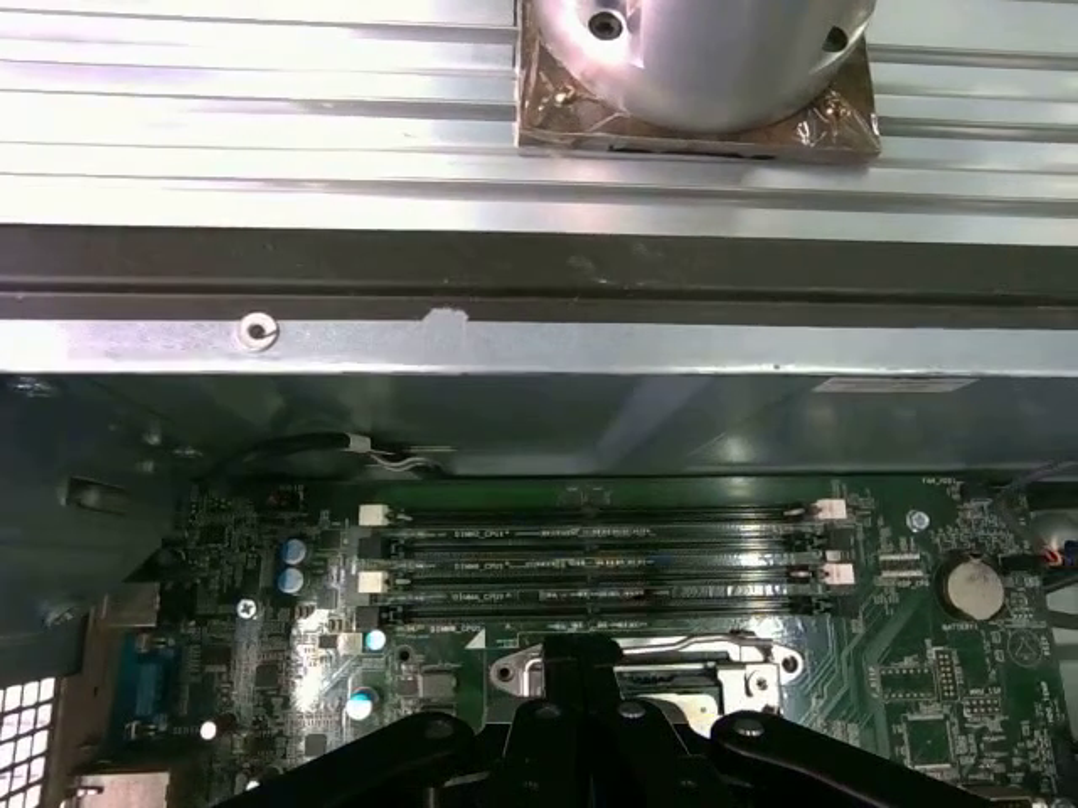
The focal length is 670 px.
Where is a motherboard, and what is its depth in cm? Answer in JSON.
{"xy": [859, 606], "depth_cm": 22.7}
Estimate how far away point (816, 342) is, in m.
0.086
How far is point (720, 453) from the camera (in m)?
0.199
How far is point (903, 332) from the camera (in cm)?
8.7
